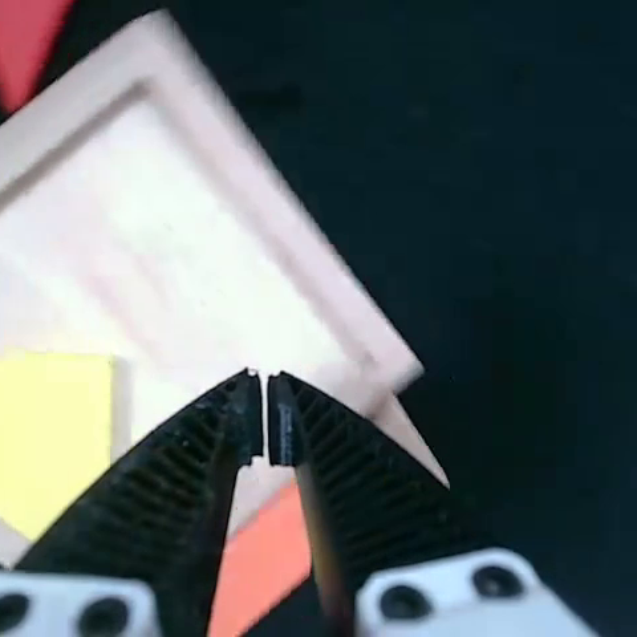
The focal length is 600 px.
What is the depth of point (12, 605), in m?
0.07
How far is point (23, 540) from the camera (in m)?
0.16
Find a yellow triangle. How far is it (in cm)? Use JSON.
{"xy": [9, 430], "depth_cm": 15.5}
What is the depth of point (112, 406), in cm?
16.0
